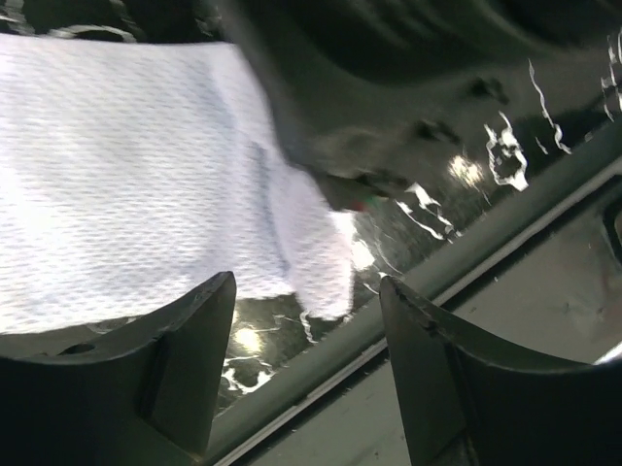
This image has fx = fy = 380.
The distance from the camera to the towel seen at column 127, row 184 is 18.1 cm.
Measured against the claw, the towel seen at column 127, row 184 lies left.
